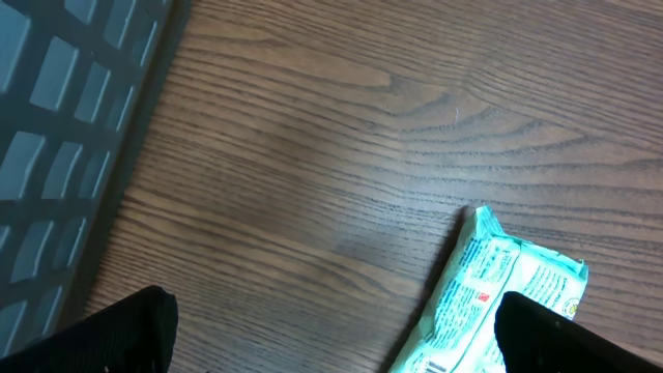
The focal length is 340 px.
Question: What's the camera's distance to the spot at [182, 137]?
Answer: 0.220 m

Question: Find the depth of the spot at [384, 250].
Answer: 0.213 m

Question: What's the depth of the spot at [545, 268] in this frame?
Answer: 0.181 m

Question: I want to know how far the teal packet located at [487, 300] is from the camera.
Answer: 0.187 m

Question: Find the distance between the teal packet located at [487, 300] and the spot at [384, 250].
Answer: 0.064 m

